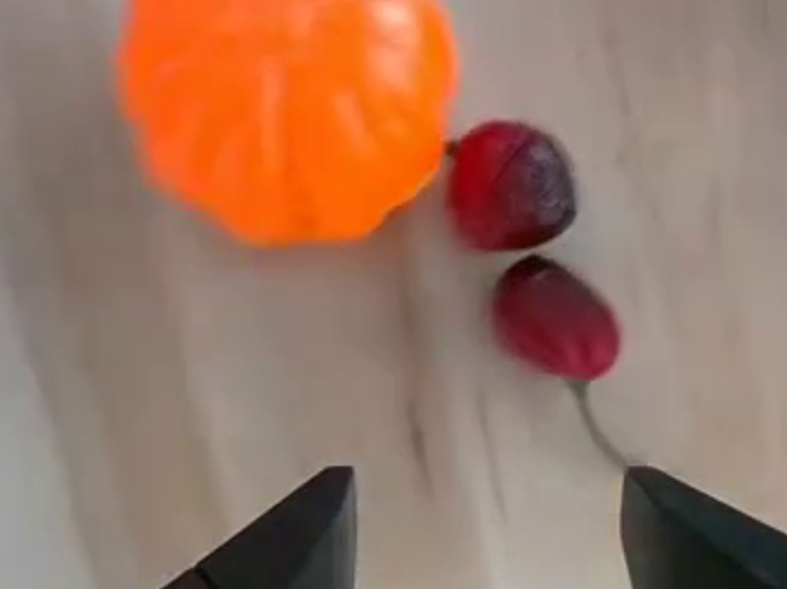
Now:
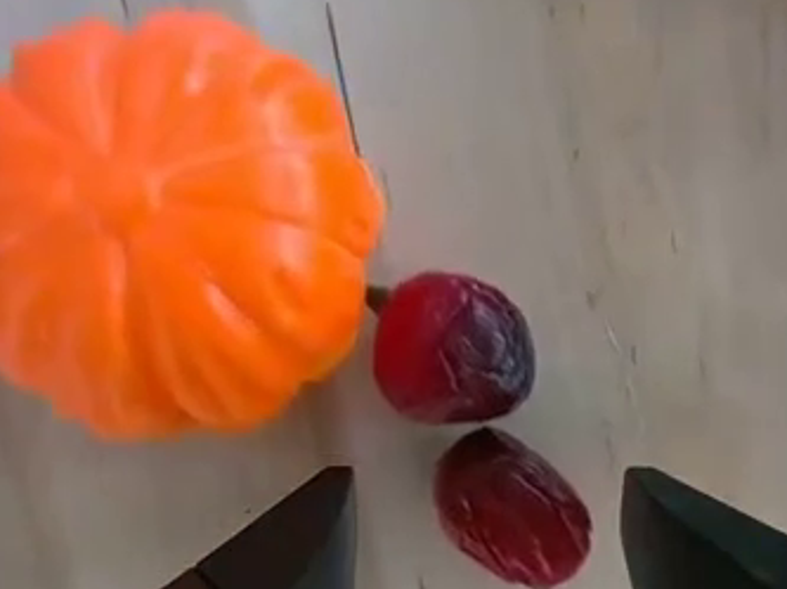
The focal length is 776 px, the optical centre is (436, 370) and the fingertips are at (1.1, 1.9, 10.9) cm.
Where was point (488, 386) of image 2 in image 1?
[539, 213]
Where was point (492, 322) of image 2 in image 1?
[542, 161]
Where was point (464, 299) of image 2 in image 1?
[521, 141]
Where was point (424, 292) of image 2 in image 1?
[489, 135]
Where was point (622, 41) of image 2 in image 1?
out of view
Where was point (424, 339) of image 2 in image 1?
[490, 170]
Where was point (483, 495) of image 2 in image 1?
[532, 307]
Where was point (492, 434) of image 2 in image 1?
[539, 259]
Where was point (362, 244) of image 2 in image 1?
[445, 89]
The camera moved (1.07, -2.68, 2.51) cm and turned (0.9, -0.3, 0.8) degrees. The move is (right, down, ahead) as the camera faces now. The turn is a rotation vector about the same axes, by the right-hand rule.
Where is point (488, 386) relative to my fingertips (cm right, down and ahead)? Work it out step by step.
Same point in image 1: (539, 213)
Lens distortion: small
Corrected for the turn = (539, 213) rotated by (-0.9, 0.3, -0.8) degrees = (541, 224)
Shift in y = 224 − 386 = -162 px
Pixels from centre = 224 − 370 = -146 px
Depth = (focal length × move down − pixels from centre × move ahead) ÷ shift = (776 × (-2.68) − (-146) × 2.51) ÷ (-162) = (-2079.68 − (-366.46)) ÷ (-162) = -1713.22 ÷ (-162) = 10.6 cm
Right of the camera = (x − centre x) × depth ÷ focal length = (488 − 436) × 10.6 ÷ 776 = 0.7 cm
Down from the camera = (y − centre y) × depth ÷ focal length = (386 − 370) × 10.6 ÷ 776 = 0.2 cm
From the fingertips = (right, down, depth) − fingertips = (0.7, 0.2, 10.6) − (1.1, 1.9, 10.9) = (-0.4, -1.7, -0.3) cm
Between the fingers? maybe
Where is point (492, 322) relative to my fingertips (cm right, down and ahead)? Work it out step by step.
Same point in image 1: (542, 161)
Lens distortion: small
Corrected for the turn = (542, 161) rotated by (-0.9, 0.3, -0.8) degrees = (543, 172)
Shift in y = 172 − 322 = -150 px
Pixels from centre = 172 − 370 = -198 px
Depth = (focal length × move down − pixels from centre × move ahead) ÷ shift = (776 × (-2.68) − (-198) × 2.51) ÷ (-150) = (-2079.68 − (-496.98)) ÷ (-150) = -1582.7 ÷ (-150) = 10.6 cm
Right of the camera = (x − centre x) × depth ÷ focal length = (492 − 436) × 10.6 ÷ 776 = 0.8 cm
Down from the camera = (y − centre y) × depth ÷ focal length = (322 − 370) × 10.6 ÷ 776 = -0.7 cm
From the fingertips = (right, down, depth) − fingertips = (0.8, -0.7, 10.6) − (1.1, 1.9, 10.9) = (-0.3, -2.6, -0.3) cm
Between the fingers? no
